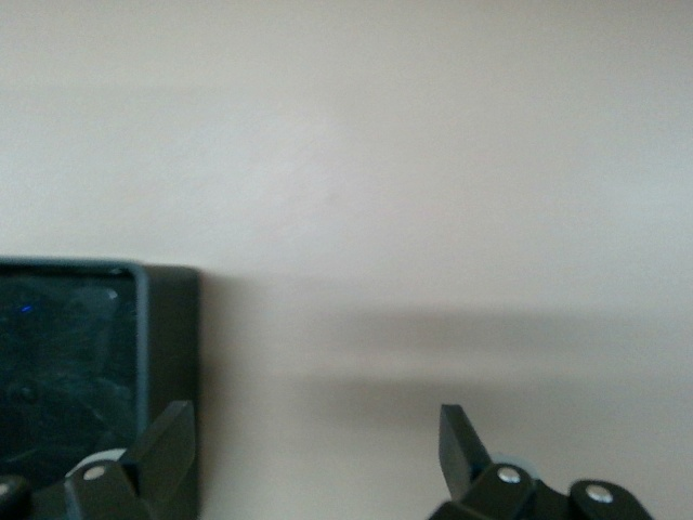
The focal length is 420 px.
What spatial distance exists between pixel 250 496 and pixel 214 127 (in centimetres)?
30.8

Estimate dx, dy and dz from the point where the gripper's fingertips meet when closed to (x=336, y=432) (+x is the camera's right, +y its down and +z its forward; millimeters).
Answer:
(0, 80, 178)

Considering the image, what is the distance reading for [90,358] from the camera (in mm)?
339

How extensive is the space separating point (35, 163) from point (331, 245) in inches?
10.38

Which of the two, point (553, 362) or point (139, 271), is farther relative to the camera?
point (553, 362)

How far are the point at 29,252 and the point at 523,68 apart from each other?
435mm

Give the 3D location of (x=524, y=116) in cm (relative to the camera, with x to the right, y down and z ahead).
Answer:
(13.7, -11.4, 32.6)

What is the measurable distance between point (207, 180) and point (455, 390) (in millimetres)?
264

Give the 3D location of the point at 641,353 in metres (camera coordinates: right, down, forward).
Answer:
(0.229, 0.072, 0.325)

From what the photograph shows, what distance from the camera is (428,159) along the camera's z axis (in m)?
0.332

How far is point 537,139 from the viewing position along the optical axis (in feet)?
1.070

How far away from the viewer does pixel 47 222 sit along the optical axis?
1.160 ft

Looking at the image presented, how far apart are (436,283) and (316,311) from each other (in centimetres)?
9.9

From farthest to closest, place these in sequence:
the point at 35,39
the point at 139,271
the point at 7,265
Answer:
the point at 35,39 > the point at 7,265 > the point at 139,271

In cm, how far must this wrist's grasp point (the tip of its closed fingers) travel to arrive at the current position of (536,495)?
8.5

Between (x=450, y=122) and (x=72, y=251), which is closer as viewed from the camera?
(x=450, y=122)

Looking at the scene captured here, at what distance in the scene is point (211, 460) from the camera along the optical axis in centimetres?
34.9

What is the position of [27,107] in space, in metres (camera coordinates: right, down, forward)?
(-0.273, -0.131, 0.353)

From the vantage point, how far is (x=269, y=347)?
0.344m

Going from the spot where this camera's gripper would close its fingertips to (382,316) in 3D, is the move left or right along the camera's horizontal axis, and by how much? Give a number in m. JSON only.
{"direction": "right", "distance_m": 0.038}

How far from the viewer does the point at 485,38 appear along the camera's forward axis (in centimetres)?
32.7

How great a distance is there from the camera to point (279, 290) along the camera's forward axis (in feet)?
1.122

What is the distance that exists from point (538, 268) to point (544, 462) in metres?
0.155

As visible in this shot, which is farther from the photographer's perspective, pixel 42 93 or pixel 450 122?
pixel 42 93

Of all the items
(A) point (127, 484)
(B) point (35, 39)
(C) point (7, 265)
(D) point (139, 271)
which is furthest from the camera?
(B) point (35, 39)

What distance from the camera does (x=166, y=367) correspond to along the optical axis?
276 millimetres

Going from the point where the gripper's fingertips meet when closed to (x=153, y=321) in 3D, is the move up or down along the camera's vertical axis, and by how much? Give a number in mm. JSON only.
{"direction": "up", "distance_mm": 23}
